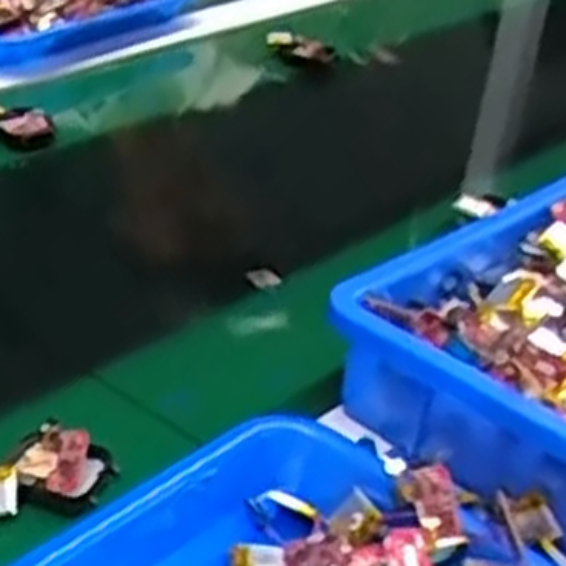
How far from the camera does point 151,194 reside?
149.3cm

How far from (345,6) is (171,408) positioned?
44.7 cm

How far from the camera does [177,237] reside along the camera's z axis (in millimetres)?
1519

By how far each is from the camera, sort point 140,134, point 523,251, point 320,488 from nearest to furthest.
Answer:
1. point 320,488
2. point 523,251
3. point 140,134

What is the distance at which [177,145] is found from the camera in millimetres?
1493

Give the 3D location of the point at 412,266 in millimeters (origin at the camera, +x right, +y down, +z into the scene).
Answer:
(63, -8, 593)

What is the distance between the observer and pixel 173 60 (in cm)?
100.5

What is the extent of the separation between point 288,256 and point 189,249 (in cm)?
12.5

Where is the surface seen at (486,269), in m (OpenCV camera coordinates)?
(0.102, -0.007, 0.613)

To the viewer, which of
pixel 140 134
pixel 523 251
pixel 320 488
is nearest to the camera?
pixel 320 488

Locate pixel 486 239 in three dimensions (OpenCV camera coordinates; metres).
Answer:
(0.106, -0.023, 0.635)

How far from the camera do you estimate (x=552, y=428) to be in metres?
0.473

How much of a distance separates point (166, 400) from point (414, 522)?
822 mm

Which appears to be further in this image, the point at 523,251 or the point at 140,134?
the point at 140,134

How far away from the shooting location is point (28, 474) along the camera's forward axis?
1.623 ft

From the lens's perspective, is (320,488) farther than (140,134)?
No

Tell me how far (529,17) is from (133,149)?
48.6 centimetres

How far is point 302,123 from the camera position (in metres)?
1.538

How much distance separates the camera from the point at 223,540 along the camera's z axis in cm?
47.2

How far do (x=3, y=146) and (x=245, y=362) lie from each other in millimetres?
530

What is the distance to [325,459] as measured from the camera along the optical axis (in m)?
0.498

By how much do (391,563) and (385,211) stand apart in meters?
1.146
